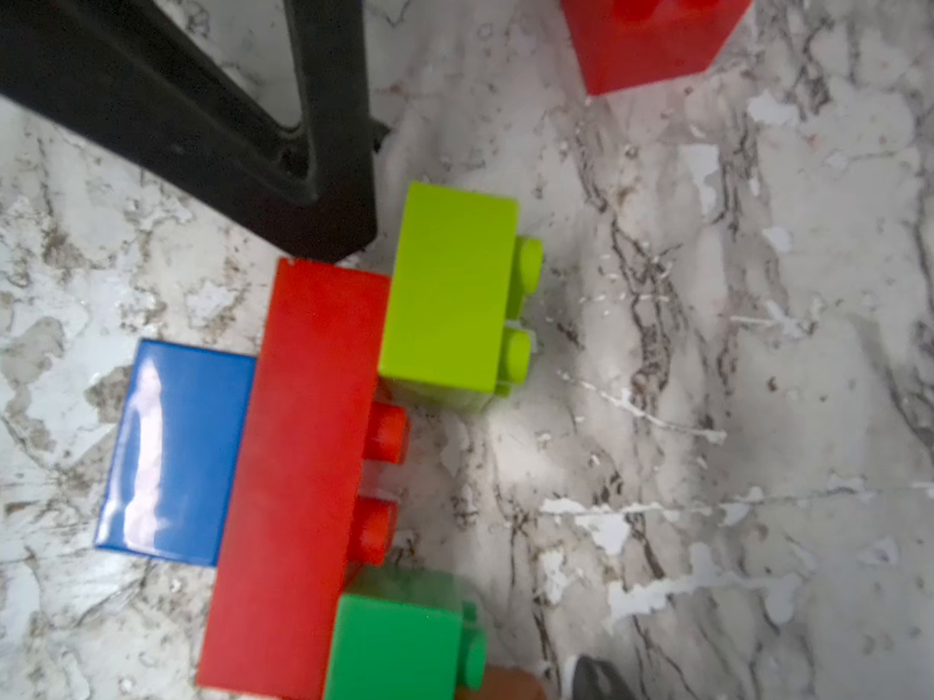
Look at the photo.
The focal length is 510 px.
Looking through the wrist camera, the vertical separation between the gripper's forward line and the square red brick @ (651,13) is 10.8cm up.
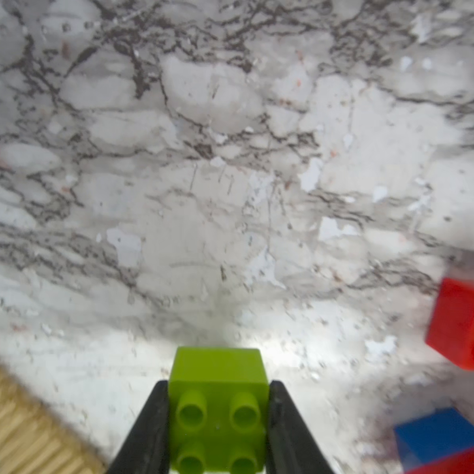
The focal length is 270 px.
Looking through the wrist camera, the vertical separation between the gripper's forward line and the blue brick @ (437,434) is 4.2cm down.
